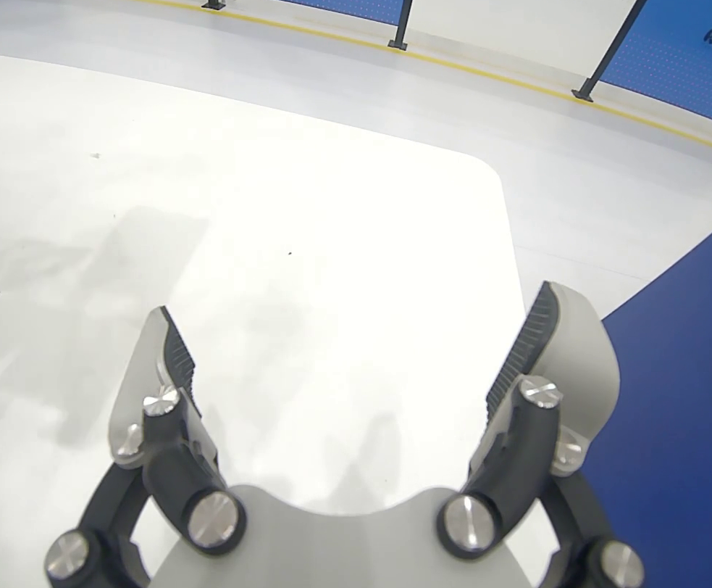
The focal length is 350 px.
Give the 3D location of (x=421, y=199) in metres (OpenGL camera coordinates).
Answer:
(0.083, 0.112, -0.408)

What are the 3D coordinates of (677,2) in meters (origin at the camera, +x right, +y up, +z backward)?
(2.073, 1.863, -2.033)

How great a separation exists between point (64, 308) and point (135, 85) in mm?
371

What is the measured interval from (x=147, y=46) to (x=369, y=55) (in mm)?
1513

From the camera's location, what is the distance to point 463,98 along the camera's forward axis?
2.274m

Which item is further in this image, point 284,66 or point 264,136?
point 284,66

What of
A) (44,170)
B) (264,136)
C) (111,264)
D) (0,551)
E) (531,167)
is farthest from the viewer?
(531,167)

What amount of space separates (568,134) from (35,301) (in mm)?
2787

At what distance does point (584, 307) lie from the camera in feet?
0.294

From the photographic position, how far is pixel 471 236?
0.384m

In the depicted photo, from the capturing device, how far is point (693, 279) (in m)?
0.333

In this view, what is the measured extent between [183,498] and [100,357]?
0.227 metres

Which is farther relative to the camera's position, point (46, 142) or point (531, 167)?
point (531, 167)

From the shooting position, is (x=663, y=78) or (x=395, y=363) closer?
(x=395, y=363)

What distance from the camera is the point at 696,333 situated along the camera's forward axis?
12.21 inches

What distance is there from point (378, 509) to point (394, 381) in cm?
8.7

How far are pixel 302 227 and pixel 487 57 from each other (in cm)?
299.4

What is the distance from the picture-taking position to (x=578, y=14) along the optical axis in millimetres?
2230

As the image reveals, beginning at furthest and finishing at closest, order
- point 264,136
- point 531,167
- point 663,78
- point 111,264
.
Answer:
point 663,78, point 531,167, point 264,136, point 111,264

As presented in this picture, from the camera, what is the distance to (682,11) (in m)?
2.063

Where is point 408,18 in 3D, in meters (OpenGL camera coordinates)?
(0.411, 2.039, -2.456)

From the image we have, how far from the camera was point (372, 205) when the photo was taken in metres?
0.387

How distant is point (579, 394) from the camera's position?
3.11 inches
